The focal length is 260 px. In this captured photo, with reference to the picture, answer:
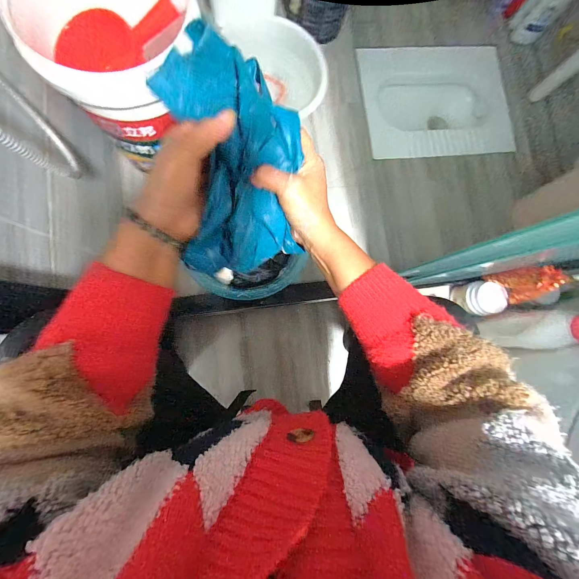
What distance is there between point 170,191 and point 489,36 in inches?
58.77

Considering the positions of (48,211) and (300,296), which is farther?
(300,296)

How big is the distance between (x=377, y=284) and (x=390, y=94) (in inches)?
45.85

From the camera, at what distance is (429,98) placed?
104.5 cm

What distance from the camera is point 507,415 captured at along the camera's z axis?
190mm

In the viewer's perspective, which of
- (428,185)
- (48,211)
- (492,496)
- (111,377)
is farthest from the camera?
(428,185)

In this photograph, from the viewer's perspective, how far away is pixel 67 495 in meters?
0.18

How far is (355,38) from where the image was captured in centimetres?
93.8

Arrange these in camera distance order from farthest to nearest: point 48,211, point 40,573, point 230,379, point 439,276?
point 439,276
point 230,379
point 48,211
point 40,573

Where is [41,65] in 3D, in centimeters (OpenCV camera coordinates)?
(-42.8, -38.8, 45.1)

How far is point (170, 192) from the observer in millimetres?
215

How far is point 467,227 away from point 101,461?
3.559 ft

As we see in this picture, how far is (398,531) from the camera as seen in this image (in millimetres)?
165

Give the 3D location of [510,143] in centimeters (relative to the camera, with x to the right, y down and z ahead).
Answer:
(78.7, -51.9, 92.8)

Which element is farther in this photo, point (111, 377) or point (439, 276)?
point (439, 276)

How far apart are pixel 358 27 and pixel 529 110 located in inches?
29.36

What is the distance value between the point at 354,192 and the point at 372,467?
2.708 ft

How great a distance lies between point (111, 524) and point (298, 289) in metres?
0.67

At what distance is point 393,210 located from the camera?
88.0 cm

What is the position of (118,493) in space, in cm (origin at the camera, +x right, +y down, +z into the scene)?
(-11.5, 13.7, 17.5)

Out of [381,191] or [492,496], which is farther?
[381,191]

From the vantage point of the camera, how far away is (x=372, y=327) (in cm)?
26.8

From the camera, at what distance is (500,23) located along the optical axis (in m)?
0.98
